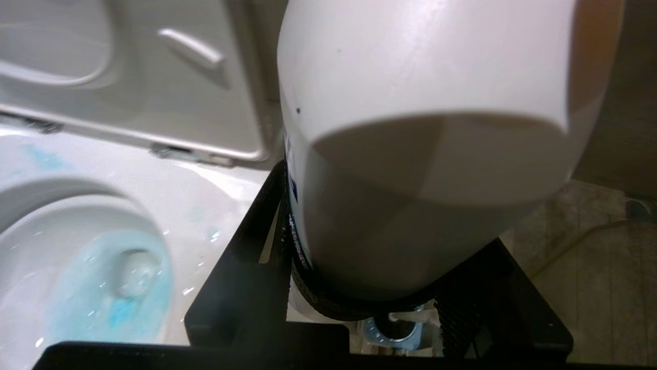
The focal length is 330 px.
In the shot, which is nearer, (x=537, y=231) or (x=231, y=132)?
(x=231, y=132)

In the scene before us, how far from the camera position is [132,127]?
368mm

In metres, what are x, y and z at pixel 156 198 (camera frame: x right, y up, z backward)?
(-0.198, -0.014, -0.375)

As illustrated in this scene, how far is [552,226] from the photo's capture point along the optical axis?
2.801 feet

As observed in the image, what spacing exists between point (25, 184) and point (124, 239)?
15.4 centimetres

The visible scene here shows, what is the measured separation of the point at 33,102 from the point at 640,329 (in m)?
1.226

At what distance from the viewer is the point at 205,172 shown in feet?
1.305

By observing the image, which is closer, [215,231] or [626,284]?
[215,231]

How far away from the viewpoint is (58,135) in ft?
1.269

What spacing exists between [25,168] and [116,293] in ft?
0.743

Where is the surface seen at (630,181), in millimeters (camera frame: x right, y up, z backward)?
(761, 13, -826)

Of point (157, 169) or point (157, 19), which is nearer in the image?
point (157, 19)

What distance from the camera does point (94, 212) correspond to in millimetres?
446

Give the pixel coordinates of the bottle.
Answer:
(425,103)

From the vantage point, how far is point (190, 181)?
39.0cm

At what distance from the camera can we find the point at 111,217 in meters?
0.459

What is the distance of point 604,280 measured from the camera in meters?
0.815

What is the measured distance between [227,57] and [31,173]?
29.9 centimetres
